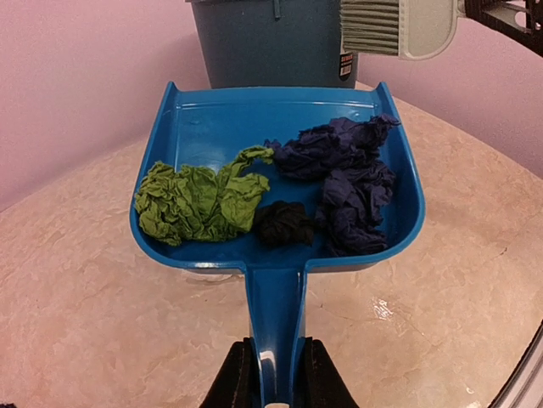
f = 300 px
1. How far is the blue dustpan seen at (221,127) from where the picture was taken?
0.15 m
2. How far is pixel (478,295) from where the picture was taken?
0.27 m
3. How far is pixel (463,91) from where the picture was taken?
0.56 m
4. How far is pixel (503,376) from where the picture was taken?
0.20 m
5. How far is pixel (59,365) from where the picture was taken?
0.25 m
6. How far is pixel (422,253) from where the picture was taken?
0.33 m
